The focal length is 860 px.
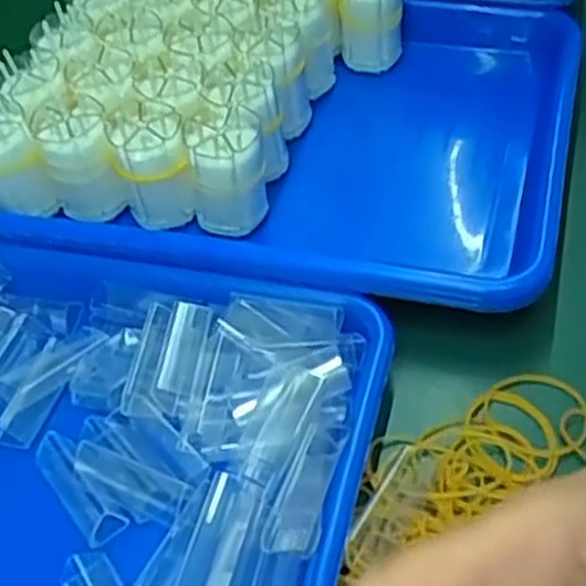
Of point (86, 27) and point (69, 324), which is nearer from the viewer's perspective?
point (69, 324)

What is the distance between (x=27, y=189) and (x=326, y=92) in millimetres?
195

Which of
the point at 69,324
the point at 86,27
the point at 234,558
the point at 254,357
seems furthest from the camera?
the point at 86,27

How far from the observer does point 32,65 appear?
496 millimetres

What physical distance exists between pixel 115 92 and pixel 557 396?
28.6 centimetres

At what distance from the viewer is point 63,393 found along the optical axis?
16.66 inches

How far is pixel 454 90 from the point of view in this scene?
1.900 ft

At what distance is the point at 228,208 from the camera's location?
1.497ft

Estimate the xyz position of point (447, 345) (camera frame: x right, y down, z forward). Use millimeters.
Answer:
(79, 27, 436)

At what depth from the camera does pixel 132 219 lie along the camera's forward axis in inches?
19.42

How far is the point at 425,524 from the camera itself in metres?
0.359

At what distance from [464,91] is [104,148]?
25.7 centimetres

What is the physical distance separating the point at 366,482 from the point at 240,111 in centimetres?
20.1

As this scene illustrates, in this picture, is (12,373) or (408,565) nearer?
(408,565)

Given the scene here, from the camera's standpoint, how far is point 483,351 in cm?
43.3

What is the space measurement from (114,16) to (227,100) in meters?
0.115

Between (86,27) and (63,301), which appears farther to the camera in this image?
(86,27)

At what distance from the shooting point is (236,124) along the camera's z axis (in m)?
0.441

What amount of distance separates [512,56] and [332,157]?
137mm

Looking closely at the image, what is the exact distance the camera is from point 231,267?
0.435 m

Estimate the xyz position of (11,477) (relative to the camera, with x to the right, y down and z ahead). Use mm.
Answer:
(-127, 84, 400)

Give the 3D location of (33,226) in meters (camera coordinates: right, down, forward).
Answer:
(-0.138, -0.036, 0.469)

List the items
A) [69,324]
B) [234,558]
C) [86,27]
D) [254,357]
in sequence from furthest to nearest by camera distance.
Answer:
1. [86,27]
2. [69,324]
3. [254,357]
4. [234,558]
